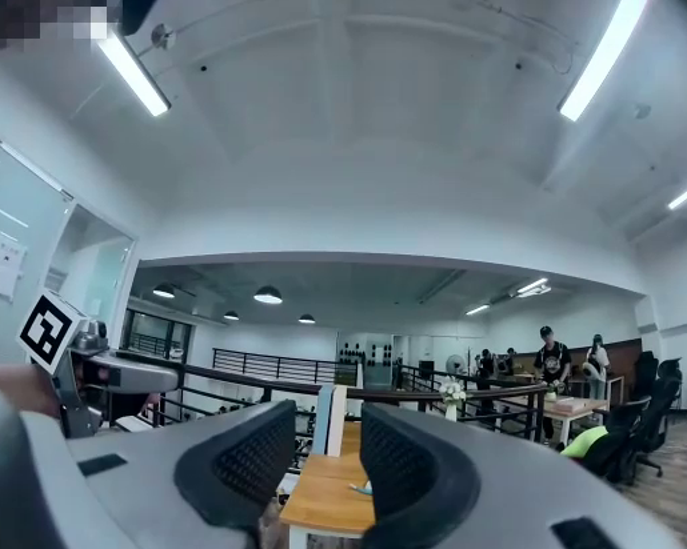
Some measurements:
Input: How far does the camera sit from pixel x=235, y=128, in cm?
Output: Roughly 209.7 cm from the viewpoint.
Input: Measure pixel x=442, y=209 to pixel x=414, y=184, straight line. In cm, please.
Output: I'd say 40.4 cm.
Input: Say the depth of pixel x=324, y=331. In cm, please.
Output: The depth is 635.2 cm.
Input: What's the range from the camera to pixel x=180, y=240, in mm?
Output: I'd estimate 1932 mm.
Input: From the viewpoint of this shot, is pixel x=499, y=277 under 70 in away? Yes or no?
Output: no
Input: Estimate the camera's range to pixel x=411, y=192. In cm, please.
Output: Roughly 200.8 cm from the viewpoint.
